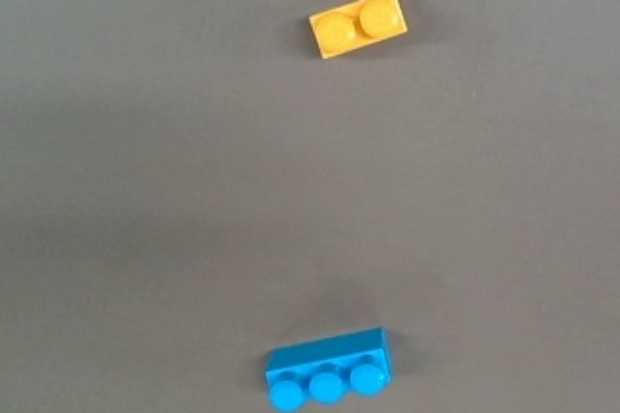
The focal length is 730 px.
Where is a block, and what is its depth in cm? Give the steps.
Pixel: (328, 368)
Edge pixels: (268, 383), (388, 358)
Size in the image = √((388 − 268)² + (383 − 358)²) = 123 px
Physical size ≈ 9.4 cm
Depth = focal length × physical size / size in the image = 730 × 9.4 / 123 = 55.8 cm
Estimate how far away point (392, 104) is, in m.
0.56
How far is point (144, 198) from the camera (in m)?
0.57
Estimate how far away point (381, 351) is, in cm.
57.1
